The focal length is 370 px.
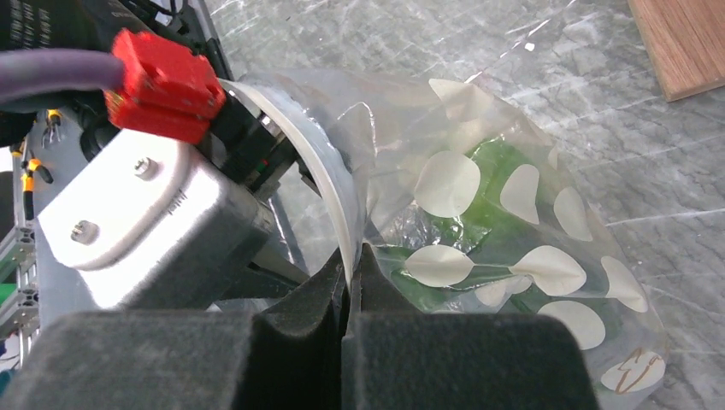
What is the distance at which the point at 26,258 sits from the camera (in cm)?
65.9

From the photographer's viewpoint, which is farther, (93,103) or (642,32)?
(642,32)

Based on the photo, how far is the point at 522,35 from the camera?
27.8 cm

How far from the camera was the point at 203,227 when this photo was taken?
8.5 cm

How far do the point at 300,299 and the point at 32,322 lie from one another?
765 millimetres

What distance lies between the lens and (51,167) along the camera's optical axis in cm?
65.6

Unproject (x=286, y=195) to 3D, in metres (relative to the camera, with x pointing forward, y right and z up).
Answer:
(0.370, -0.082, 0.008)

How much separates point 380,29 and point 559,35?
15.7 cm

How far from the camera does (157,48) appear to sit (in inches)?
3.24

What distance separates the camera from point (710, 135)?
21.3 cm

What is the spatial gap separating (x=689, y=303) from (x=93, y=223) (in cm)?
27.6

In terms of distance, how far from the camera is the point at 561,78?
0.26 meters

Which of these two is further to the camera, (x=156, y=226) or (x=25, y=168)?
(x=25, y=168)

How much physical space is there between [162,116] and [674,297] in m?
0.26

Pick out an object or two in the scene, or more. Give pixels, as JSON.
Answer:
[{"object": "green food", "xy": [483, 184]}]

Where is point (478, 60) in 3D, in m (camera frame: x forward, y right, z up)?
(0.293, 0.086, 0.113)

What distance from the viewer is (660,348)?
0.20 meters

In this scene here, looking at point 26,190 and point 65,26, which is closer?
point 65,26
